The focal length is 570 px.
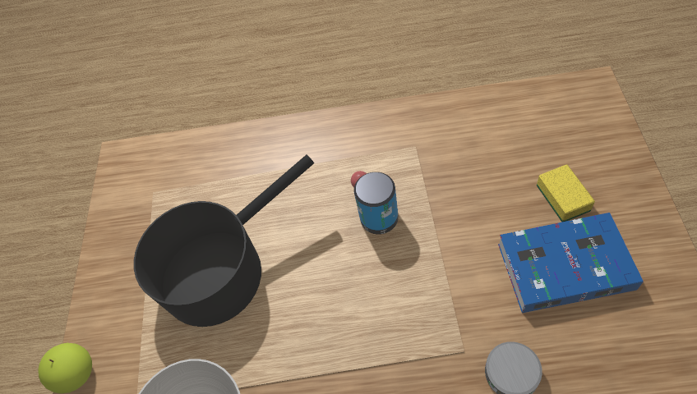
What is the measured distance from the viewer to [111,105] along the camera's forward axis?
2.483 m

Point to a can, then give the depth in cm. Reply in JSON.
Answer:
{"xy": [376, 202], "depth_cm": 99.0}

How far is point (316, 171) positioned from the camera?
1.179m

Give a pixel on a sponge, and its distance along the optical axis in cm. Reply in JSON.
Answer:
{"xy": [565, 193], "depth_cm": 104.0}

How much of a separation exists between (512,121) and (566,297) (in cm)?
40.7

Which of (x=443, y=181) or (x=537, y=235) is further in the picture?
(x=443, y=181)

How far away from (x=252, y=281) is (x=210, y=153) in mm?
359

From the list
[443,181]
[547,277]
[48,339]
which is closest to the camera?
[547,277]

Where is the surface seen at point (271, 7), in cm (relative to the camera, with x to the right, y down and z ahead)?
(-36.5, -89.9, 269.5)

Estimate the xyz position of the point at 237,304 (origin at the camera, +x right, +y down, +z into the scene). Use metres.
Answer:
(-0.197, 0.192, 1.006)

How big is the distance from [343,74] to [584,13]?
105.5 cm

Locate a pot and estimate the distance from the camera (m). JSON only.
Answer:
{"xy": [205, 257], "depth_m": 1.099}

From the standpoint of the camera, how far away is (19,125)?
2.489m

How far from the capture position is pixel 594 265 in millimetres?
959

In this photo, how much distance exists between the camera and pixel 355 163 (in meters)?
1.176

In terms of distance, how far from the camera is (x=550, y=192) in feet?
3.437

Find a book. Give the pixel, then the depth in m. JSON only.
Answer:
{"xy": [568, 263], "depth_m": 0.967}

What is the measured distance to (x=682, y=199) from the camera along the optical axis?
1898 mm

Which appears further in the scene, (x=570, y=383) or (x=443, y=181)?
(x=443, y=181)

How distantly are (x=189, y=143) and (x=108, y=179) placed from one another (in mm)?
191

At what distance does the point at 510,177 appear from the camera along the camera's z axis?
1113 mm
